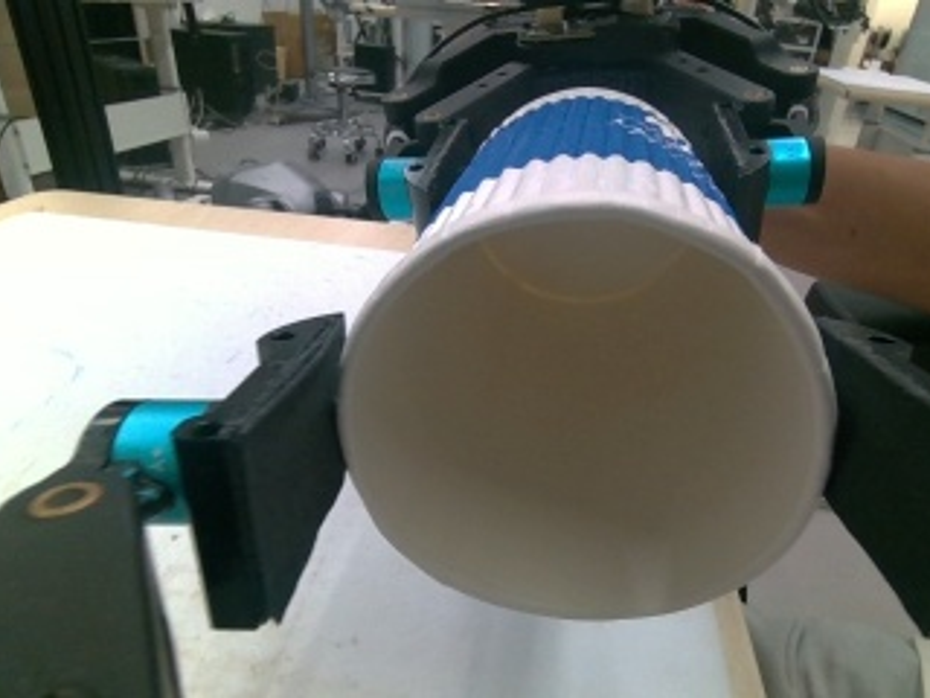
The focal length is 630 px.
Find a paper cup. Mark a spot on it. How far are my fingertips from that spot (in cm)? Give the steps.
Where the fingertips would meet: at (573, 383), depth ≈ 11.2 cm
Paper cup: at (588, 399), depth ≈ 9.3 cm
Forward = object depth - fingertip depth = 9.3 - 11.2 = -1.9 cm
Right of the fingertips ≈ 0.0 cm
Down from the fingertips ≈ 0.1 cm
Distance = √(forward² + right² + down²) = √((-1.9)² + 0.0² + 0.1²) = 1.9 cm
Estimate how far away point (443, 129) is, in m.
0.168
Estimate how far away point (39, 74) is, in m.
1.113
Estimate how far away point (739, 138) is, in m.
0.143
